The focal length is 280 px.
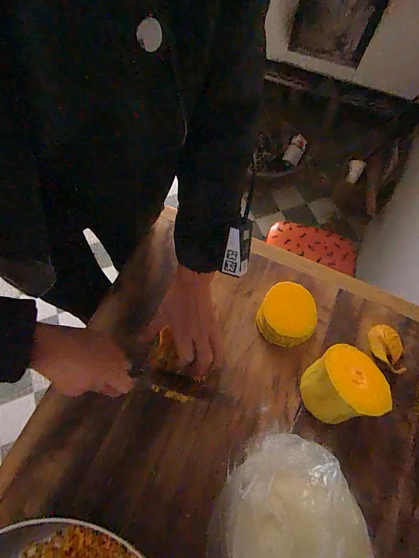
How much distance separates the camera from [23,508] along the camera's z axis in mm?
354

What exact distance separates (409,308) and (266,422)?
30.0cm

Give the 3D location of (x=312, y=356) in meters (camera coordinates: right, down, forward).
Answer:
(0.157, 0.119, 0.426)

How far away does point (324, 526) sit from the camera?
11.22 inches

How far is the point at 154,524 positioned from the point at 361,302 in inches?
17.10

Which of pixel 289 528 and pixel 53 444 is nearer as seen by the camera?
pixel 289 528

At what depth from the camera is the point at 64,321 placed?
369 mm

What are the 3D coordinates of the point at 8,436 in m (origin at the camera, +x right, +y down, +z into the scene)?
(-0.771, 0.602, 1.065)

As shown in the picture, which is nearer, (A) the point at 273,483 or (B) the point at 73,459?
(A) the point at 273,483

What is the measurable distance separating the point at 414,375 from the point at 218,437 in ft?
1.00

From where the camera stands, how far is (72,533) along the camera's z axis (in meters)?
0.35

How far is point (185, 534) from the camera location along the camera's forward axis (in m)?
0.34

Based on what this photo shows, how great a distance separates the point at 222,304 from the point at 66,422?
0.29 meters

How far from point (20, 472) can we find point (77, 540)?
11.7 cm

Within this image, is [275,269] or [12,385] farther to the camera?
[12,385]

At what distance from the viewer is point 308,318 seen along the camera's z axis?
1.409 ft

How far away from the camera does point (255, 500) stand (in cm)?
31.9

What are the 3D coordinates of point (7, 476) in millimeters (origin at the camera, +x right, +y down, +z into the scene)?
(-272, 267, 375)

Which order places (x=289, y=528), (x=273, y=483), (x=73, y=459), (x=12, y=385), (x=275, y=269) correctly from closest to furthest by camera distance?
(x=289, y=528)
(x=273, y=483)
(x=73, y=459)
(x=275, y=269)
(x=12, y=385)

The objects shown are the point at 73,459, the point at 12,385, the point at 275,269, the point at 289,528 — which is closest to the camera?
the point at 289,528

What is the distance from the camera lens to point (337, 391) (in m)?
0.35

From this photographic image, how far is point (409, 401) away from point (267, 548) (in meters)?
0.27

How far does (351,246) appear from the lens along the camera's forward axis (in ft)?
1.58
